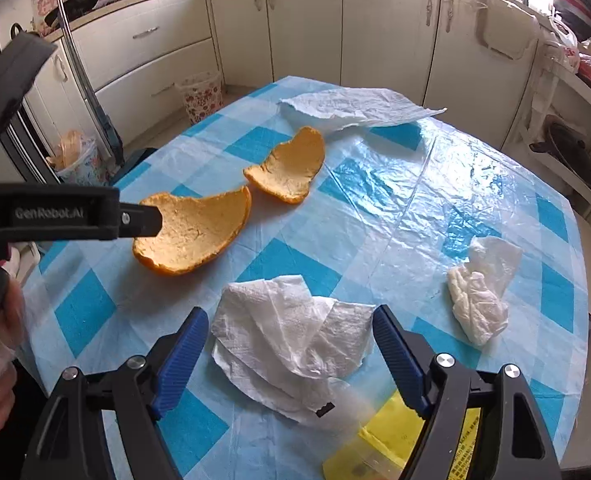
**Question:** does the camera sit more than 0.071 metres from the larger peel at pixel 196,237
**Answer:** Yes.

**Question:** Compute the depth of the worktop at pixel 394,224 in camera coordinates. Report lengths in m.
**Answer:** 0.180

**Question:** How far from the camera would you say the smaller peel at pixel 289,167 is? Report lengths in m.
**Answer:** 0.212

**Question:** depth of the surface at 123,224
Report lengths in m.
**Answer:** 0.102

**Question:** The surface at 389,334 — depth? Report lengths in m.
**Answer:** 0.094

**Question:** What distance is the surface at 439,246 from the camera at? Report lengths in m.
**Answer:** 0.167

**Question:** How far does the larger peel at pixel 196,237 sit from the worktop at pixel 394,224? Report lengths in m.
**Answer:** 0.146

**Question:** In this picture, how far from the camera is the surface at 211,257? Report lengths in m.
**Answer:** 0.147

